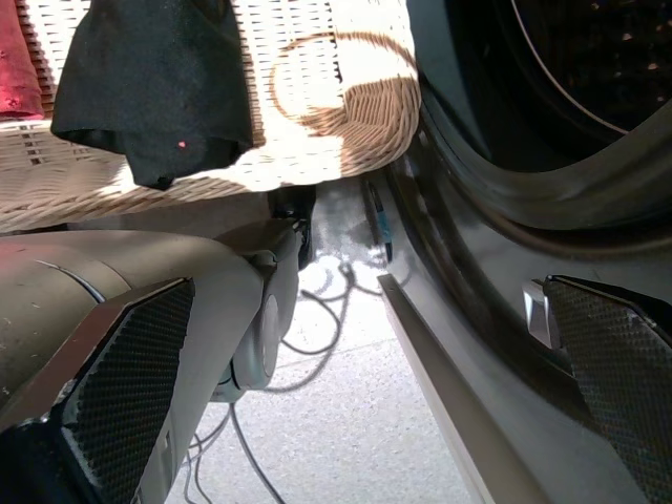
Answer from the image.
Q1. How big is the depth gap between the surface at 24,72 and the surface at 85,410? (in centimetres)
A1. 17.6

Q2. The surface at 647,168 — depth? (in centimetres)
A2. 10.0

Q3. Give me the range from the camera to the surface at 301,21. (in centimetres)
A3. 27.6

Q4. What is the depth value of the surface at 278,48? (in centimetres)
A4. 27.6

